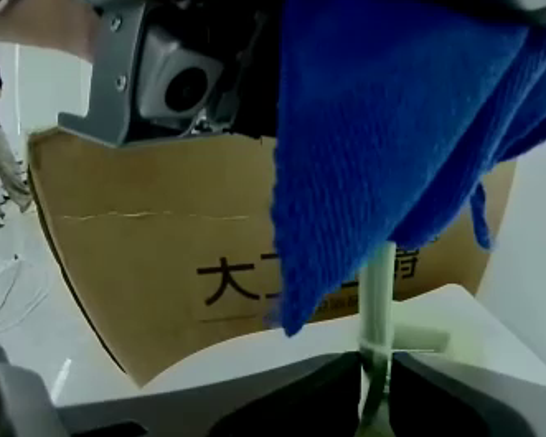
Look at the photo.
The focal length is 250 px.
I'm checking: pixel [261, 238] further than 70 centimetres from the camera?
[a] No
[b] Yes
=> [a] No
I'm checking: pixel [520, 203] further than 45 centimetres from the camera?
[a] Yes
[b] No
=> [b] No
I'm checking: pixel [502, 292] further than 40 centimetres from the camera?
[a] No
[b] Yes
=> [a] No
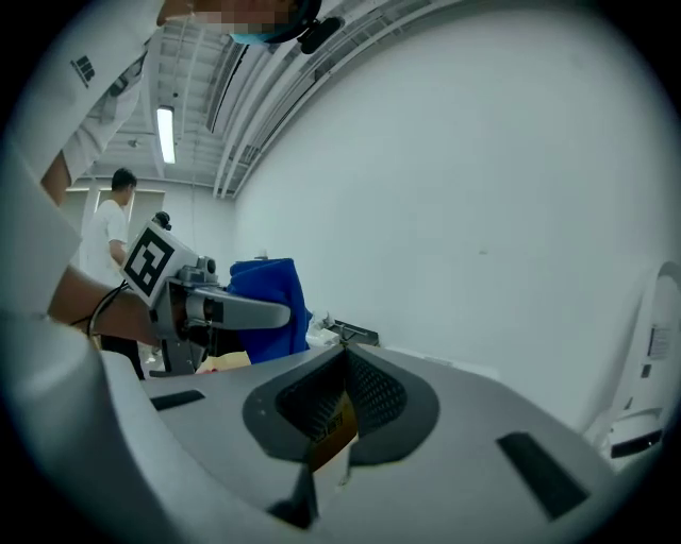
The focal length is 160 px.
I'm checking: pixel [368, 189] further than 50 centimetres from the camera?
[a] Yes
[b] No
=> [a] Yes
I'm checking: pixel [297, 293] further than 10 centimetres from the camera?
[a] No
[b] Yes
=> [b] Yes
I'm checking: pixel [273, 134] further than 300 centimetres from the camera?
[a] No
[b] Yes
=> [a] No
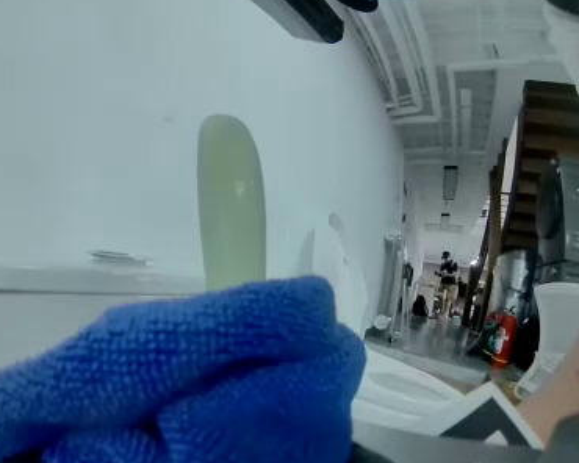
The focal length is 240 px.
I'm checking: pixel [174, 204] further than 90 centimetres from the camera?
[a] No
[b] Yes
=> [a] No
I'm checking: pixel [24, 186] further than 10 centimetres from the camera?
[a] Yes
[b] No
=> [a] Yes
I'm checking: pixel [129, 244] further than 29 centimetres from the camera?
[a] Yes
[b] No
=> [a] Yes
